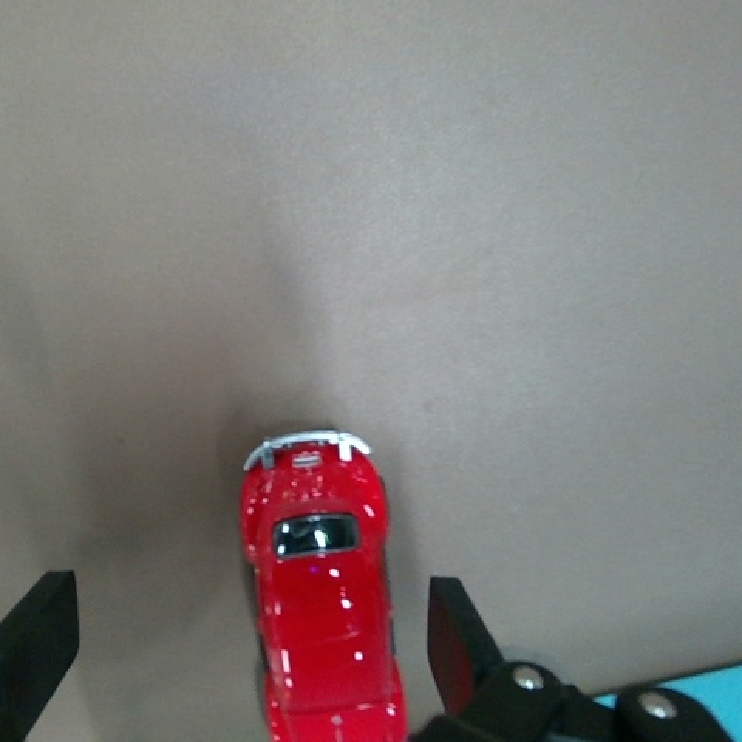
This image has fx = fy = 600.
Input: In the approach direction, what's the distance between the fingertips and the blue box at [727, 690]?
Output: 2.4 cm
Input: from the fingertips, is the red beetle toy at [319, 620] under 1.1 cm away
A: Yes B: No
Output: B
Input: Measure the sideways offset of the blue box at [727, 690] from the jaws.
A: right by 15.2 cm B: left by 15.2 cm
Output: A
